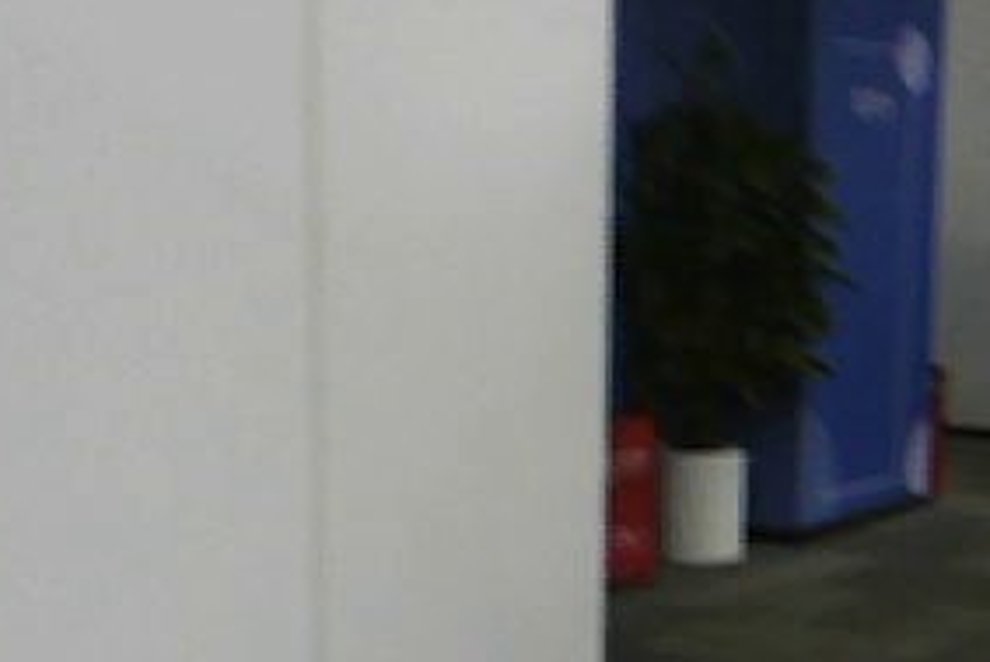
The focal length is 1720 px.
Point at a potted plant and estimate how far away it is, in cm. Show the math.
Pixel: (725, 260)
Endpoints: (717, 50), (744, 511)
Size in pixels = √((744 - 717)² + (511 - 50)²) = 462 px
Real size ≈ 165.6 cm
Depth = focal length · real size / size in pixels = 1720 · 165.6 / 462 = 616.5 cm
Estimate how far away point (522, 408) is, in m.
1.31
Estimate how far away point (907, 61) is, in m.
6.52
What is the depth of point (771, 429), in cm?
631.5
